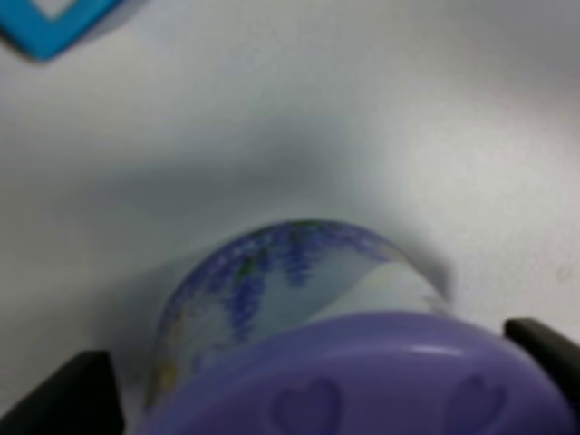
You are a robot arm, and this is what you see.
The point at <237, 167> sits 0.100 meters from the camera.
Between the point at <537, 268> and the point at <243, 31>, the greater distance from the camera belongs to the point at <537, 268>.
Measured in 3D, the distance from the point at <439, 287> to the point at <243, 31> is 0.064 meters.
